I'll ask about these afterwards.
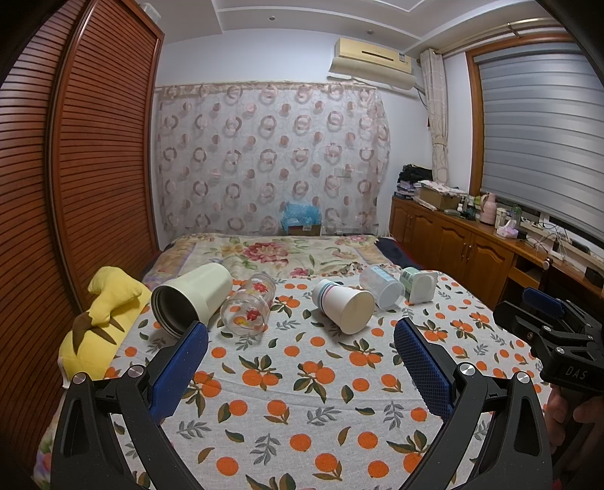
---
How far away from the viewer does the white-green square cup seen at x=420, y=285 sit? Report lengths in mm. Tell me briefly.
Somewhere near 403 mm.
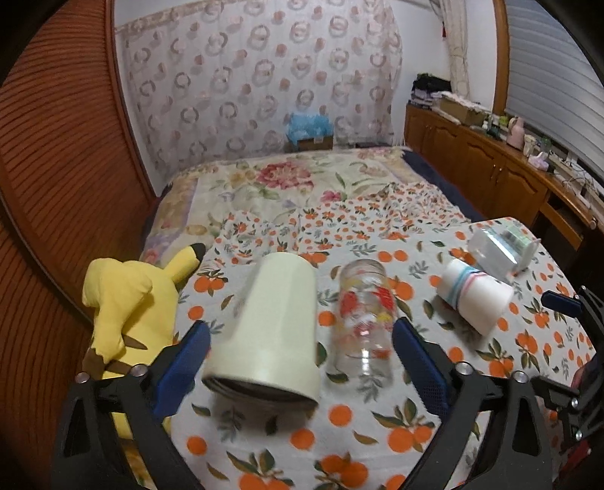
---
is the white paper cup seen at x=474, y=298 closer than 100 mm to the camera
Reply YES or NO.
NO
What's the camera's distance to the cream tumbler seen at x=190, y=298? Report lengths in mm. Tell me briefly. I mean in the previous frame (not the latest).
Looks like 274 mm.
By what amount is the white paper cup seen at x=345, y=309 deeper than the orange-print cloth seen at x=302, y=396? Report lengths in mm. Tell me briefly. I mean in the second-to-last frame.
About 80 mm.
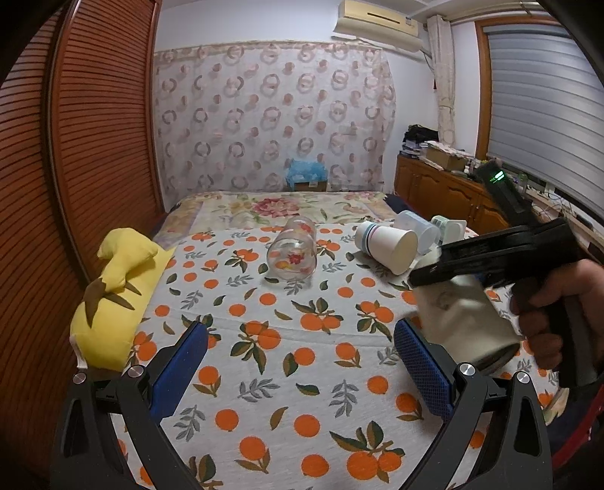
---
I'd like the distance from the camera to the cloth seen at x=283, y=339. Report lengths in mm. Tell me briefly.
Depth: 235 mm.
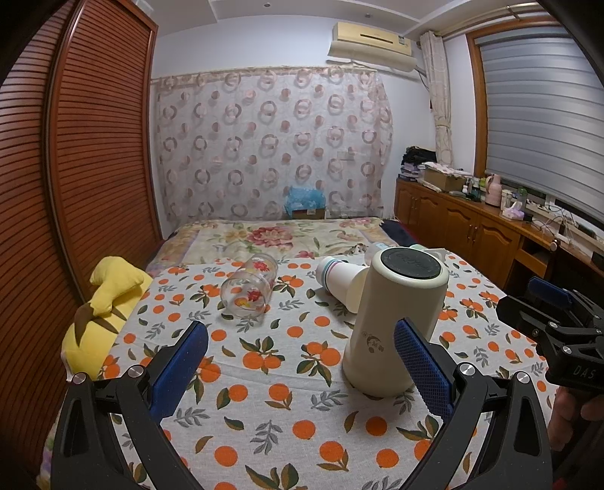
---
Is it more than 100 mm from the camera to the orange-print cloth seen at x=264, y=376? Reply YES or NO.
YES
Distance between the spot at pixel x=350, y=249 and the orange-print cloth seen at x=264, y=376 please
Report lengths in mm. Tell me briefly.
My estimate is 945 mm.
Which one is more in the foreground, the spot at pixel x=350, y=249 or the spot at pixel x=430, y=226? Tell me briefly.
It looks like the spot at pixel x=350, y=249 is nearer.
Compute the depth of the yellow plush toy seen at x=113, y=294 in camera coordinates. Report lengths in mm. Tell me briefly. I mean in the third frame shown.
369 mm or so.
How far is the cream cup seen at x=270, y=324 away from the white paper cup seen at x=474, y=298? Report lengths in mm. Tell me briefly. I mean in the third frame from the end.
209 mm or so.
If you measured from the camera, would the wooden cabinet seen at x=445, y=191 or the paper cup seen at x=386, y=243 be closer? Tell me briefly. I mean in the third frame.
the paper cup
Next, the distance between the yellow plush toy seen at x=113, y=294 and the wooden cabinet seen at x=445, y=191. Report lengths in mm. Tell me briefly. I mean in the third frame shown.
approx 2053 mm
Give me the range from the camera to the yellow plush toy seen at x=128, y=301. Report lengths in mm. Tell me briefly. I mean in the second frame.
Around 332 mm.
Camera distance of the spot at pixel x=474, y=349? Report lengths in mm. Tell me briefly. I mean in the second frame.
I'd estimate 197 mm.
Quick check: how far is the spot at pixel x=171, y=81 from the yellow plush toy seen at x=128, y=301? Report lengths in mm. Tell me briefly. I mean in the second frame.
~1870 mm
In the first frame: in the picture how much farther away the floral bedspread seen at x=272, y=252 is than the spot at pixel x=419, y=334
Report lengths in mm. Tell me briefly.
The floral bedspread seen at x=272, y=252 sits 1246 mm further back.
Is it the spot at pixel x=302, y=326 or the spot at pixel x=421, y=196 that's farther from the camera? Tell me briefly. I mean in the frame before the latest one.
the spot at pixel x=421, y=196
